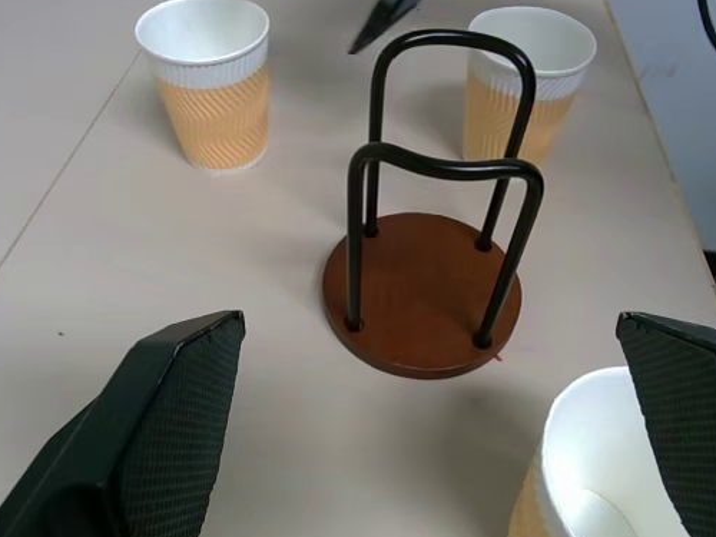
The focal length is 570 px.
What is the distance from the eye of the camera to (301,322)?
0.952 feet

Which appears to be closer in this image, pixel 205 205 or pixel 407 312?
pixel 407 312

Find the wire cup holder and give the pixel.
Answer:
(423, 292)

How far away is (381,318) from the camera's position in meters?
0.283

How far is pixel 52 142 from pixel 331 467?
29.3cm

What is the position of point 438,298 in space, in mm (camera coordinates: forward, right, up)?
(291, 42, -16)

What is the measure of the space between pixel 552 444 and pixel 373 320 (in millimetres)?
116

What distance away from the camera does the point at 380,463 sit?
0.797 feet

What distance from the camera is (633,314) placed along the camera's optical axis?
98mm

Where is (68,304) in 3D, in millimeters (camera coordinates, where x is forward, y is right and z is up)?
(298, -153, -19)

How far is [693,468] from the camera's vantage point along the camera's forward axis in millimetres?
78

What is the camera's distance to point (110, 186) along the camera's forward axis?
1.165 feet

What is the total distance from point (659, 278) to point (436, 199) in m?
0.136

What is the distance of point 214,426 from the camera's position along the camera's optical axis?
0.088 meters

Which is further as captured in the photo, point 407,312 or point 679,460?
point 407,312

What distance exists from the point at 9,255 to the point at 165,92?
0.128m

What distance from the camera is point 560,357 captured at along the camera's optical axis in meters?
0.277

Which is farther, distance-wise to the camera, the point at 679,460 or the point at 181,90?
the point at 181,90
